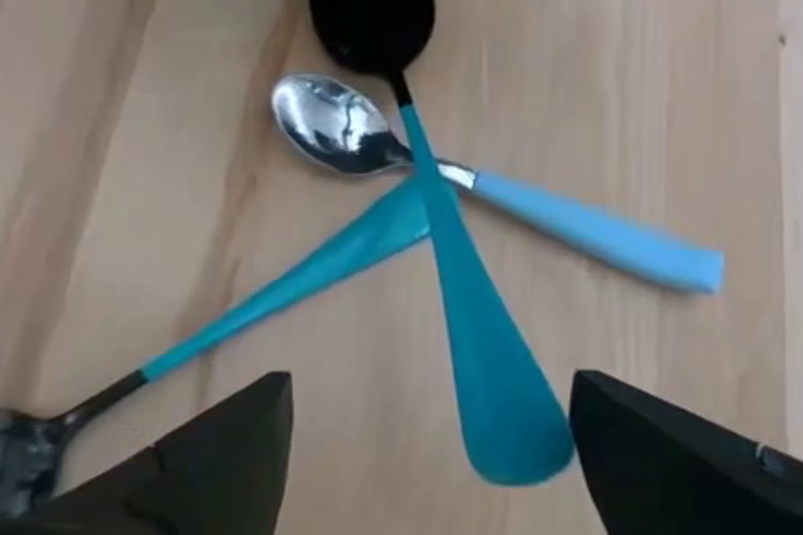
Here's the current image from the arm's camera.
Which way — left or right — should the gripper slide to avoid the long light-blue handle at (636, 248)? left
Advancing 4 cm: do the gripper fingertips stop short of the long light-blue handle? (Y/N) Y.
